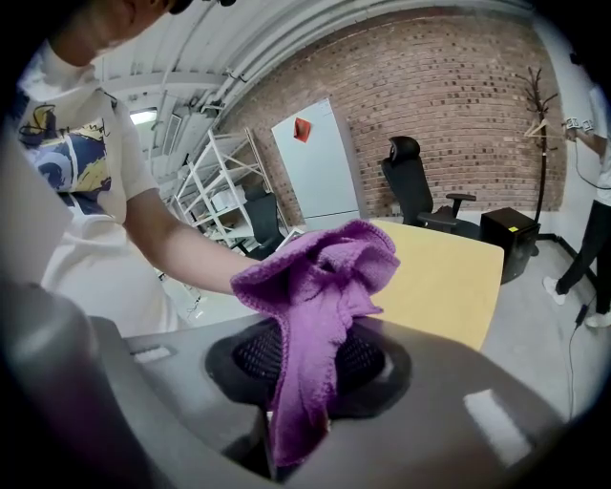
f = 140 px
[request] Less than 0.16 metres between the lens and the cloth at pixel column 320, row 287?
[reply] yes
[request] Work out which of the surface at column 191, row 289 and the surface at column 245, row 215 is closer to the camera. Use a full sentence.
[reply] Between the surface at column 191, row 289 and the surface at column 245, row 215, the one that comes first in depth is the surface at column 245, row 215.
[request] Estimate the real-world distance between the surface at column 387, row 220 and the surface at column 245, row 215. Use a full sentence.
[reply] The distance of the surface at column 387, row 220 from the surface at column 245, row 215 is about 1.63 metres.
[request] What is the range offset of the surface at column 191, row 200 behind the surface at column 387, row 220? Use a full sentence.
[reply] Behind the surface at column 387, row 220, at a greater camera distance, sits the surface at column 191, row 200, by 1.70 metres.
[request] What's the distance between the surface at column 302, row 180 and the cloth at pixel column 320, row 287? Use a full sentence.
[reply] The real-world distance between the surface at column 302, row 180 and the cloth at pixel column 320, row 287 is approximately 1.14 metres.
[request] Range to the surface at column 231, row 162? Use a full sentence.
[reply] The surface at column 231, row 162 is at a depth of 2.06 metres.
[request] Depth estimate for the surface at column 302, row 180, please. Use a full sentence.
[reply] The camera is separated from the surface at column 302, row 180 by 1.10 metres.
